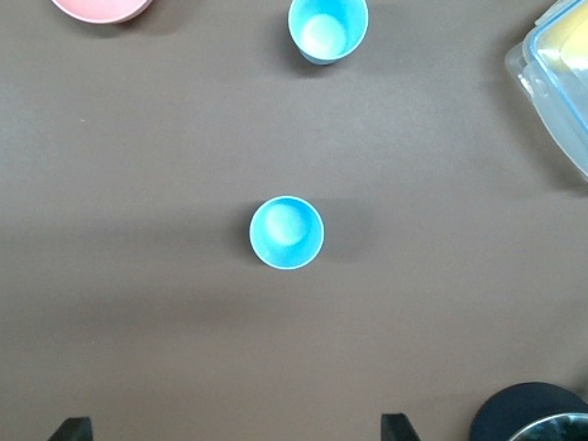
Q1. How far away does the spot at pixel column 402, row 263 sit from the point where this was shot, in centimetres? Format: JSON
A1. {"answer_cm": 59.1}

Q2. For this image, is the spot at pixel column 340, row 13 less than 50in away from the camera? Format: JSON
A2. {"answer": true}

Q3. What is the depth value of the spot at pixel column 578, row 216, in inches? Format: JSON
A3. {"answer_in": 22.9}

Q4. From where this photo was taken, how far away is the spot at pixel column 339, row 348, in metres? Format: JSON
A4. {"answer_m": 0.605}

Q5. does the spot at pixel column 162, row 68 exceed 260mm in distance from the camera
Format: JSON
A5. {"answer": true}

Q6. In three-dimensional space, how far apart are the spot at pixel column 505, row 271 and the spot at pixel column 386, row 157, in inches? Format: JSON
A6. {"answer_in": 7.8}

